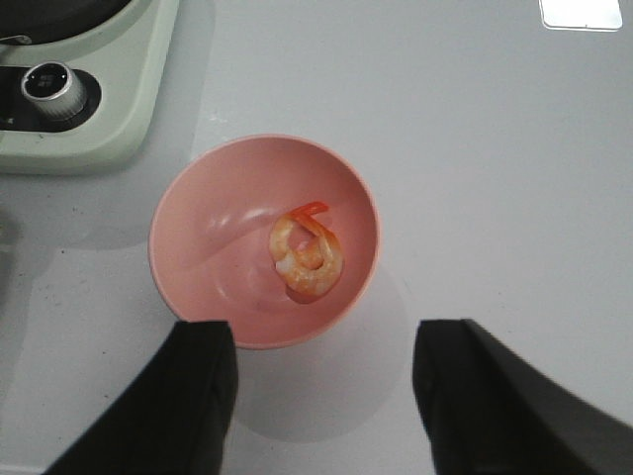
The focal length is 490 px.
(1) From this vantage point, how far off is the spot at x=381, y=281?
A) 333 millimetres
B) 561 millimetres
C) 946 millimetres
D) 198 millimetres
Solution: A
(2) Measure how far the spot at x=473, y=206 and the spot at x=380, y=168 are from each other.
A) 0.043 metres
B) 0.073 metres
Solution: B
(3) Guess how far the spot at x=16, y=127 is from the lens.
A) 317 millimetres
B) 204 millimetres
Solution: A
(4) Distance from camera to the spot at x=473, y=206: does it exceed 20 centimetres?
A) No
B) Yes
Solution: B
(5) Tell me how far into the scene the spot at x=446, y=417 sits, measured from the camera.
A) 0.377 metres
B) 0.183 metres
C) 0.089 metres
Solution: C
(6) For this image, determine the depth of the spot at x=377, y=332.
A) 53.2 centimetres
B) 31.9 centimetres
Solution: B
